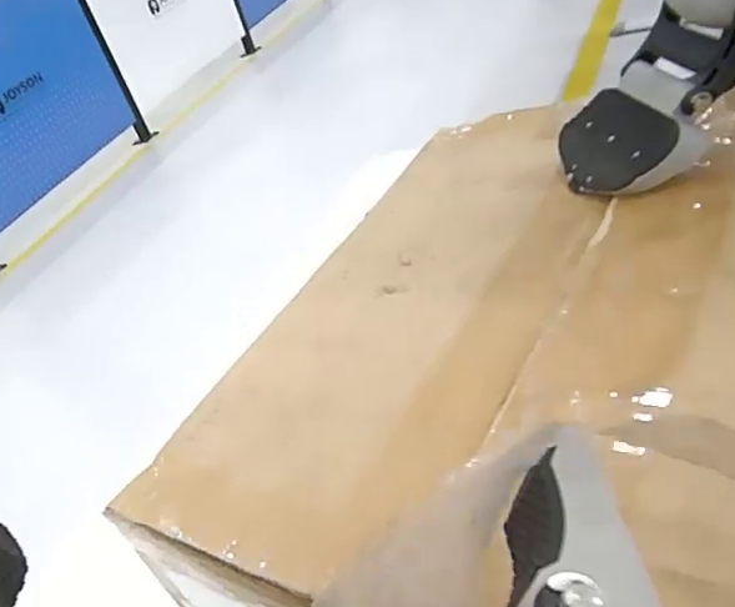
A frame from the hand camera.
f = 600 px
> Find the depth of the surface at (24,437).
1603 millimeters.
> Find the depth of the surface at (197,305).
1958 millimeters.
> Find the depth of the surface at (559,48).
2844 millimeters.
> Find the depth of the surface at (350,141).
2717 millimeters.
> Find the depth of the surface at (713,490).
156 millimeters.
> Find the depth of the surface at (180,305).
1989 millimeters.
